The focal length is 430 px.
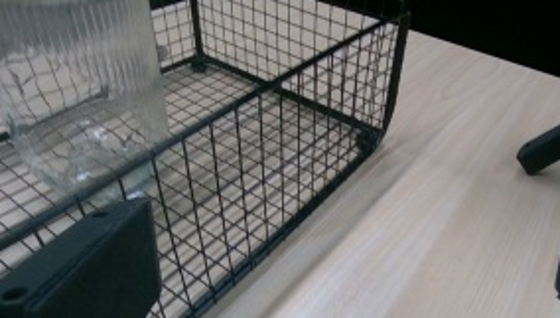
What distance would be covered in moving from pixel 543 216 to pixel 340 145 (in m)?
0.148

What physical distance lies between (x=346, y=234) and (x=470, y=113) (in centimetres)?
19.0

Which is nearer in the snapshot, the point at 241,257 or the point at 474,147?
the point at 241,257

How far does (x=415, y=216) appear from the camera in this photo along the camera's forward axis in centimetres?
26.7

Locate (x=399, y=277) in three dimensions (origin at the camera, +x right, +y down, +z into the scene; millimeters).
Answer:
(66, 66, 230)

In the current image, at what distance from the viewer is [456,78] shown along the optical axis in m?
0.418

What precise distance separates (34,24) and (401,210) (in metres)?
0.214

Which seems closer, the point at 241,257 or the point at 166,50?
the point at 241,257

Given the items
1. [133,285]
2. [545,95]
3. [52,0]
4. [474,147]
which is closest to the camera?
[133,285]

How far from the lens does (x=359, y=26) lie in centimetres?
52.9

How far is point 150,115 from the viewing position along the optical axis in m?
0.231

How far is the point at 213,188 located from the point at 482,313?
0.580 ft

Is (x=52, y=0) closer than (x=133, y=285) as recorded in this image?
No

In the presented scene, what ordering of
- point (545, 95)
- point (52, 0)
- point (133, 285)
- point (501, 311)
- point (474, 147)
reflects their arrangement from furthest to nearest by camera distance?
point (545, 95) → point (474, 147) → point (501, 311) → point (52, 0) → point (133, 285)

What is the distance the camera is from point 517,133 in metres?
0.343

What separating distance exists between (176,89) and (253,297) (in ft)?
0.729

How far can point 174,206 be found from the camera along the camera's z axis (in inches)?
10.69

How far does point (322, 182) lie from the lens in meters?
0.291

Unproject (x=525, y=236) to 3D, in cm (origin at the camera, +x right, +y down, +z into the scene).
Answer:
(15.4, 4.8, 25.3)

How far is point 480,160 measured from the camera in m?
0.312

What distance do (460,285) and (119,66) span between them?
0.206 m

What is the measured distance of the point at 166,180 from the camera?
28.9 cm

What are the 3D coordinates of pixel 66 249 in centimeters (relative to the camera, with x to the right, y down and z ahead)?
(-3.4, 1.5, 7.2)
